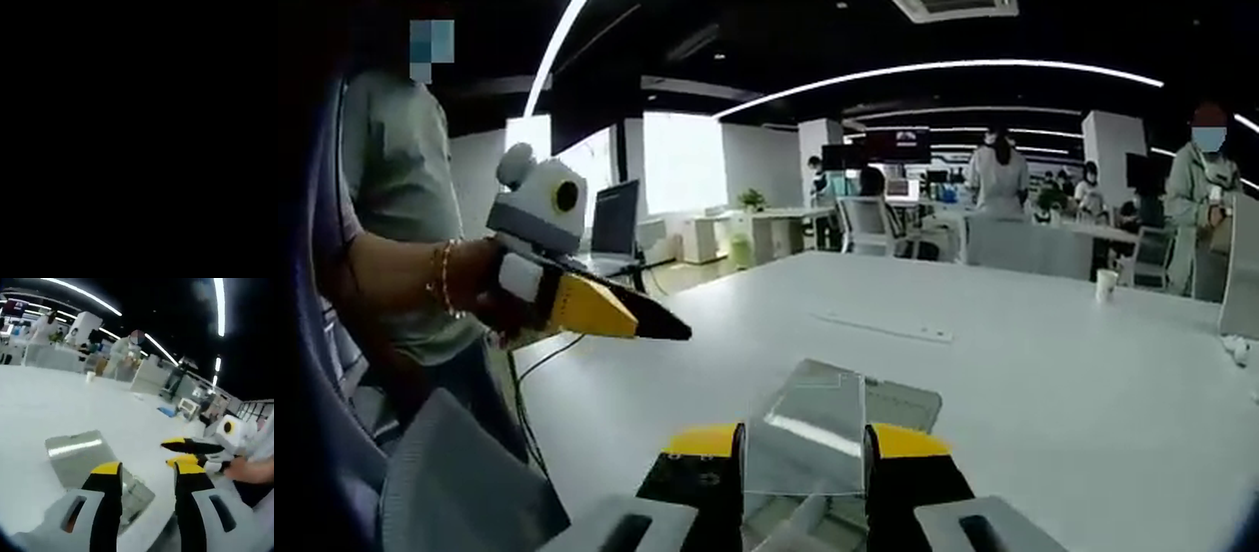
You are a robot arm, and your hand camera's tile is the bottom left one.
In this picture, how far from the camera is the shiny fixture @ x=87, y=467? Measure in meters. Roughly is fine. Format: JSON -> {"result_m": 0.24}
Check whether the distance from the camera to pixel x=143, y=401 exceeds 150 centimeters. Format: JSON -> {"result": false}
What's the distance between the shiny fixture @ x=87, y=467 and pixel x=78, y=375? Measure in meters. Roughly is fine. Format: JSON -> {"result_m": 0.97}
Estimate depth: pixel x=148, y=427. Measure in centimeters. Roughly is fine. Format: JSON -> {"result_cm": 69}
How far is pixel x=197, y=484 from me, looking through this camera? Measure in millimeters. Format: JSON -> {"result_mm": 65}
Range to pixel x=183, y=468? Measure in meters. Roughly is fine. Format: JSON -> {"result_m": 0.09}
